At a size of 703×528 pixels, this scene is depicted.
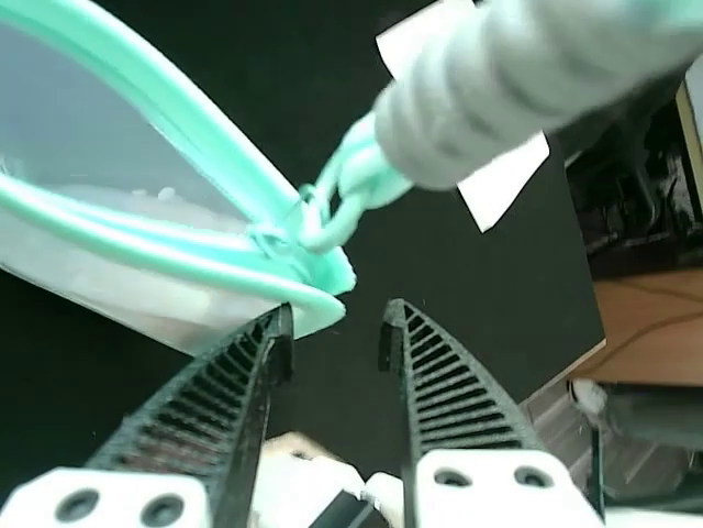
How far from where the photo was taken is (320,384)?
374 mm

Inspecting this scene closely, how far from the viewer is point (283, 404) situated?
0.361 meters

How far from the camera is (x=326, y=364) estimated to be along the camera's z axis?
382 millimetres

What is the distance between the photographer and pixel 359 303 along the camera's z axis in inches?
16.06

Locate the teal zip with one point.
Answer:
[166, 110]

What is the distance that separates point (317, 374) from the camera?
37.7cm
